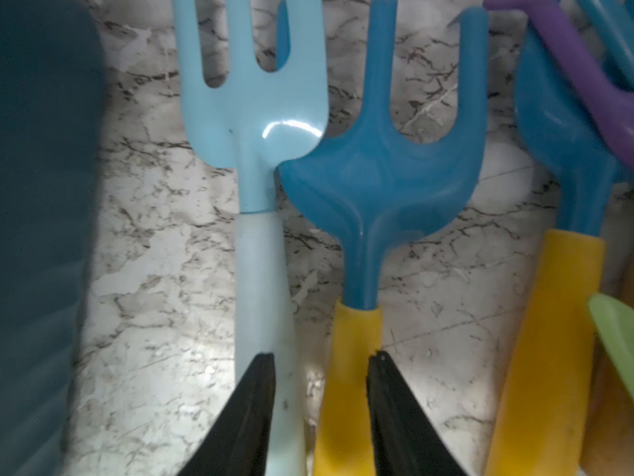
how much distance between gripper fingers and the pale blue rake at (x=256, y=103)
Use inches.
3.4 inches away.
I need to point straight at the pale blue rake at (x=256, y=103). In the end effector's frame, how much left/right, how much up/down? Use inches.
The gripper should go 0.9 inches left and 2.7 inches up.
